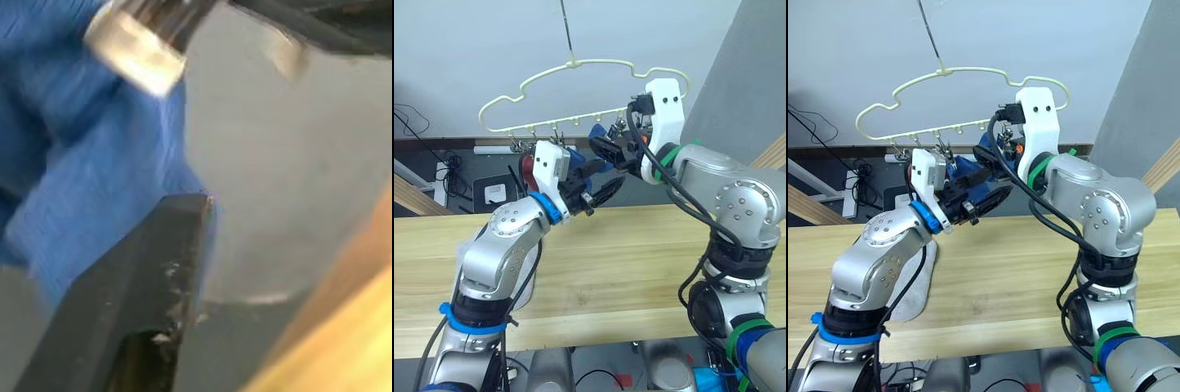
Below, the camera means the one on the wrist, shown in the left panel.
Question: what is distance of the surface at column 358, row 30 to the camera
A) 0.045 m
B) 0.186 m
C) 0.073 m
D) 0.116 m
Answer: C

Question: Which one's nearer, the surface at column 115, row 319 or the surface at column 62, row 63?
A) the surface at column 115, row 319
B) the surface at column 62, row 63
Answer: A

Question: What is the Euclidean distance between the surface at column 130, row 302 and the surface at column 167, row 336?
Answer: 0.007 m.

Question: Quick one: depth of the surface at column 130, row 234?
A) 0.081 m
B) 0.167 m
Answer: A

